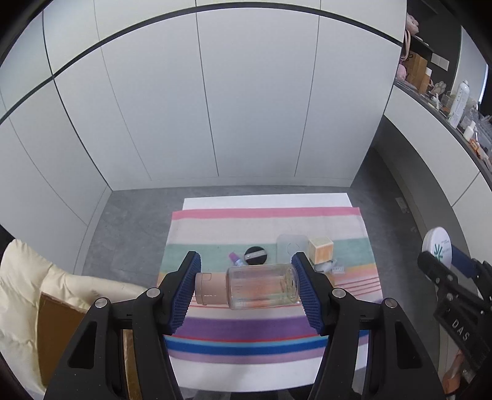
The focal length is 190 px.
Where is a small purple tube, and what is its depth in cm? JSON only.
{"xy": [235, 258], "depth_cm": 46.5}
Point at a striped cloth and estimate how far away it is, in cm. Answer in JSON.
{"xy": [246, 326], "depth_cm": 37.0}
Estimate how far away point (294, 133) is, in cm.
89.0
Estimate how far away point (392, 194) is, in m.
1.160
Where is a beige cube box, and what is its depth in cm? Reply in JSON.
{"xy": [321, 250], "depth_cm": 41.4}
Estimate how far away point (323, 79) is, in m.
0.635
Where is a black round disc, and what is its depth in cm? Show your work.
Location: (255, 256)
Opposite edges: (244, 255), (267, 255)
Apparent size = 267 - 244 = 23 px
Real size ≈ 5.8 cm
Depth = focal length * real size / apparent size = 190 * 5.8 / 23 = 47.9 cm
